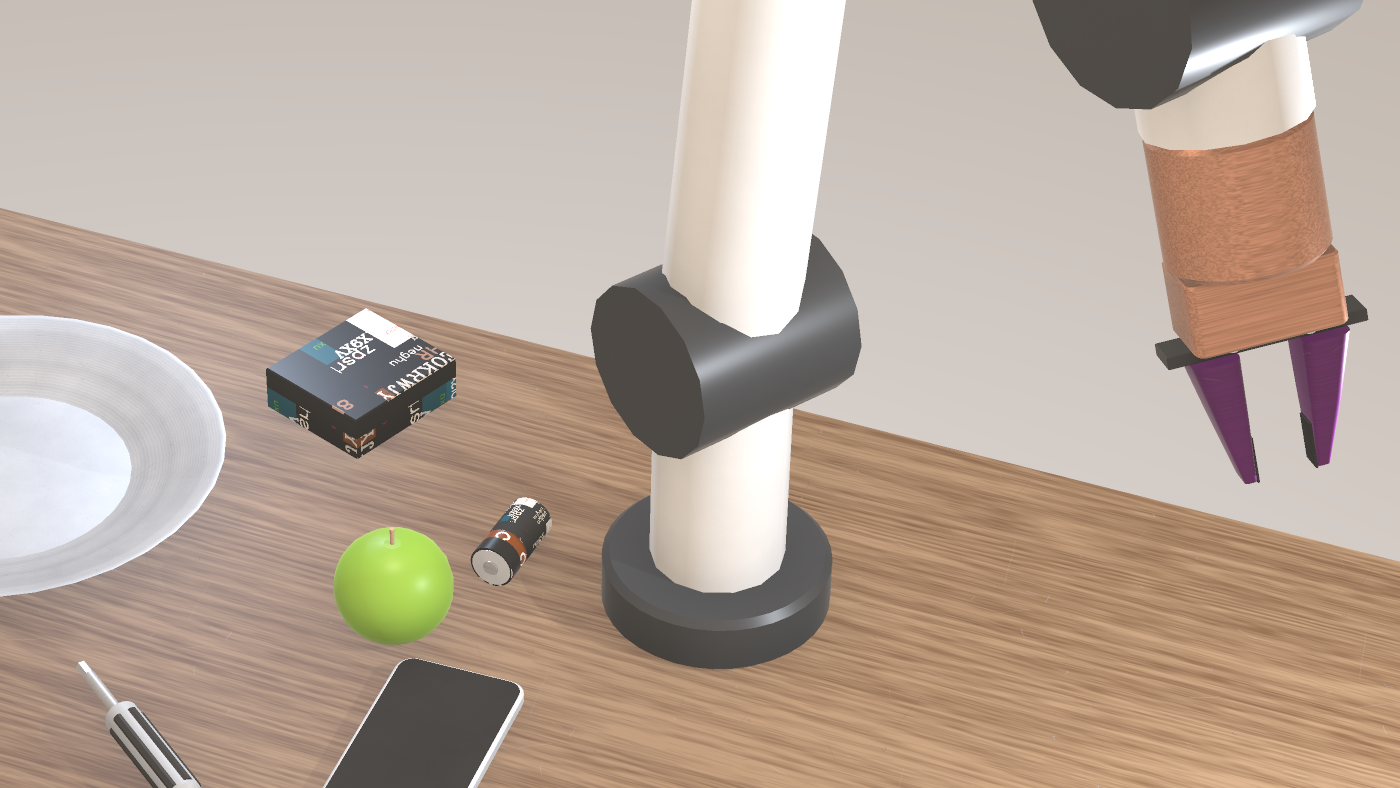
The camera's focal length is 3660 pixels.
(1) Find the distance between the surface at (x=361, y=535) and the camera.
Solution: 6.8 feet
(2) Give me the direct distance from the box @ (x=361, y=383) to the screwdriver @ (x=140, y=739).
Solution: 1.0 feet
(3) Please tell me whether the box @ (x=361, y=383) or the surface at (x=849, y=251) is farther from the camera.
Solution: the surface at (x=849, y=251)
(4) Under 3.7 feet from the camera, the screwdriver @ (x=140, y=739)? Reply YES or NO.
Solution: NO
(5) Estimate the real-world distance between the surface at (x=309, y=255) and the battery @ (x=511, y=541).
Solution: 5.8 feet
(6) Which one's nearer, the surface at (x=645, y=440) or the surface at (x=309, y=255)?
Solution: the surface at (x=645, y=440)
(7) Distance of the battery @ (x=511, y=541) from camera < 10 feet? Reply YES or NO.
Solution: YES
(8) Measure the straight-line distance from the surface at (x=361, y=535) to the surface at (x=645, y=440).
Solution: 0.7 feet
